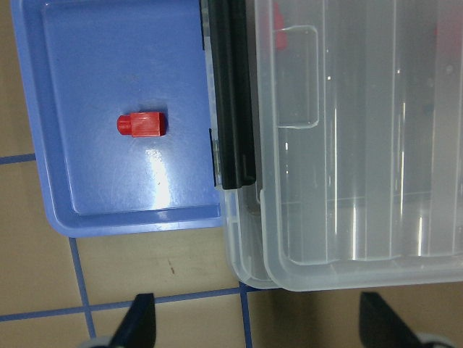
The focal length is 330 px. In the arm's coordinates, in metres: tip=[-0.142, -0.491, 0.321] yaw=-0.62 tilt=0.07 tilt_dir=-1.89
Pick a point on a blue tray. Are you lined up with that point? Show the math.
Blue tray: pixel (94, 210)
Spot straight below the gripper: (243, 209)
Gap right in the picture: about -0.203 m
Gap up in the picture: about -0.046 m
Picture right, in the arm's axes = (cos(yaw), sin(yaw)) = (cos(-0.62), sin(-0.62)) = (0.814, -0.581)
Picture up, in the arm's axes = (-sin(yaw), cos(yaw)) = (0.581, 0.814)
Move = gap right * picture right + gap up * picture up = -0.203 * (0.814, -0.581) + (-0.046) * (0.581, 0.814) = (-0.192, 0.080) m
Target = tip + move = (-0.142, -0.491) + (-0.192, 0.080) = (-0.334, -0.411) m
Distance to move = sqrt((-0.192)^2 + 0.080^2) = 0.208 m
Lined up (within 0.02 m)? 0.208 >= 0.02, so no
